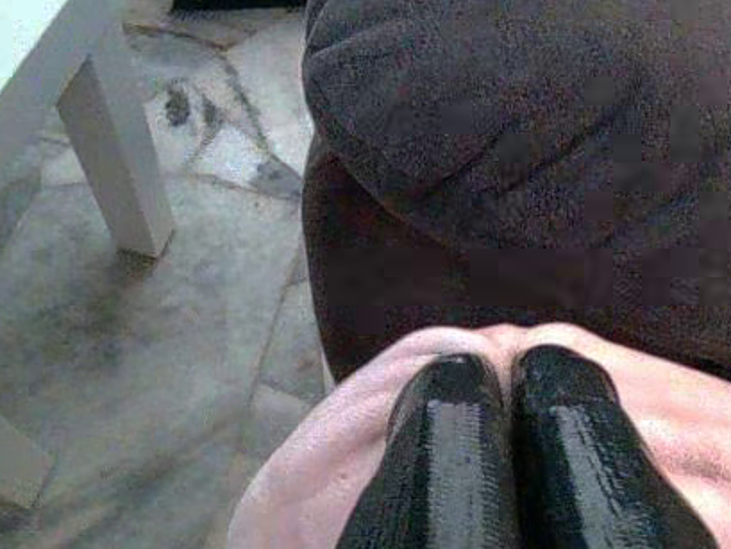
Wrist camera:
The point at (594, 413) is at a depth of 7.1 centimetres.
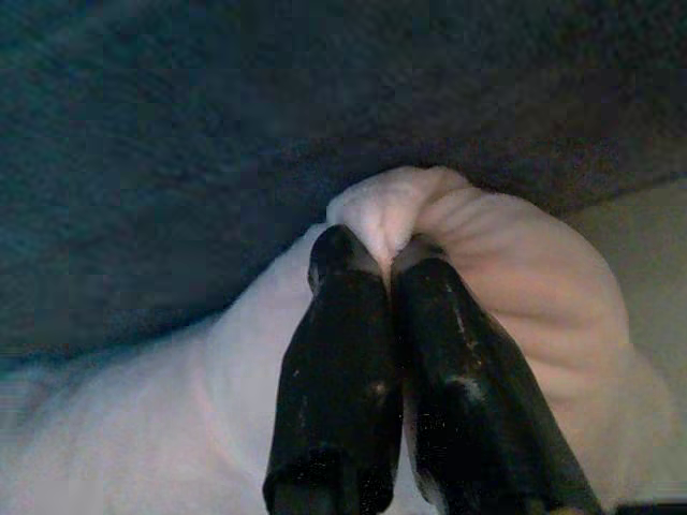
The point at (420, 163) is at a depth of 9.9 centimetres.
